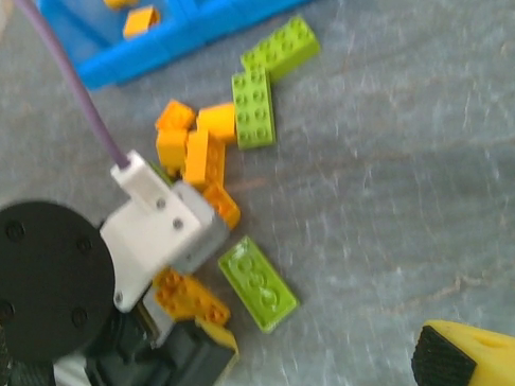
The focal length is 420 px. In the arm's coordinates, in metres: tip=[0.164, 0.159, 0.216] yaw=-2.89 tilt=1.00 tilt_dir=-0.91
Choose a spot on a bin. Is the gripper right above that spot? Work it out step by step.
Bin: at (225, 10)
Where the gripper would land: (386, 360)
Offset right in the picture ≈ -0.077 m
Offset up in the picture ≈ 0.288 m
Picture right, in the arm's axes = (cos(yaw), sin(yaw)) = (cos(-2.89), sin(-2.89)) = (-0.969, -0.249)
Picture up, in the arm's axes = (-sin(yaw), cos(yaw)) = (0.249, -0.969)
Move = offset right × picture right + offset up × picture up = -0.077 × (-0.969, -0.249) + 0.288 × (0.249, -0.969) = (0.146, -0.260) m
Goal = tip + move = (0.164, 0.159) + (0.146, -0.260) = (0.310, -0.101) m
Distance to move = √(0.146² + (-0.260)²) = 0.298 m
Lined up (within 0.02 m)? 0.298 ≥ 0.02, so no
